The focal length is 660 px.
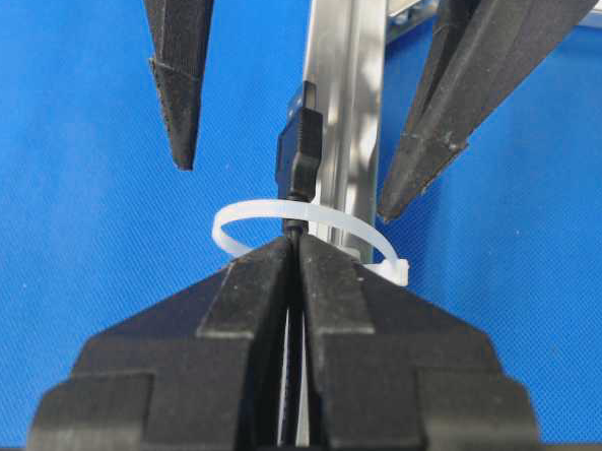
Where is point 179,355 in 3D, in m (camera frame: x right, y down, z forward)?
(-0.016, 0.017, 0.084)

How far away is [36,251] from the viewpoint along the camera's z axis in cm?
23.7

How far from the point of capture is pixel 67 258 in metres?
0.237

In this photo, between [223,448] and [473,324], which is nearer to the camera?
[223,448]

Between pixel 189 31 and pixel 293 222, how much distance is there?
0.171ft

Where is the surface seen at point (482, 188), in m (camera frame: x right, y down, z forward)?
(0.072, -0.015, 0.260)

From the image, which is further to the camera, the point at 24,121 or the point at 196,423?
the point at 24,121

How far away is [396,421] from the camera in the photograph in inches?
3.02

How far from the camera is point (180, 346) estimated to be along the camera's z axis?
0.283ft

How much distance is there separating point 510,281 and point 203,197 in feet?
0.390

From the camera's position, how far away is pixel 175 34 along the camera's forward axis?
127mm

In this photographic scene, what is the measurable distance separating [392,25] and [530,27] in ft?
0.538

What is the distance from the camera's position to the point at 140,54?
0.277 m

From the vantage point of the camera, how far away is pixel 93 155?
255mm

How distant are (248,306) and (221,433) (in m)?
0.032

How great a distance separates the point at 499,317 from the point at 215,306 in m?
0.161

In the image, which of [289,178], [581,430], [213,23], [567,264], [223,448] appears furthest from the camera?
[213,23]

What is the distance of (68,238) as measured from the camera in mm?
240

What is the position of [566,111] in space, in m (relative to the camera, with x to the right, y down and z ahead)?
(0.112, -0.048, 0.279)

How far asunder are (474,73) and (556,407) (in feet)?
0.489

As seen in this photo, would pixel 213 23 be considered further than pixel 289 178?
Yes

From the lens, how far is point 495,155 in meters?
0.267

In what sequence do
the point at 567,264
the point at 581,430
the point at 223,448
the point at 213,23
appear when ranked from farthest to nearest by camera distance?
the point at 213,23 > the point at 567,264 > the point at 581,430 > the point at 223,448
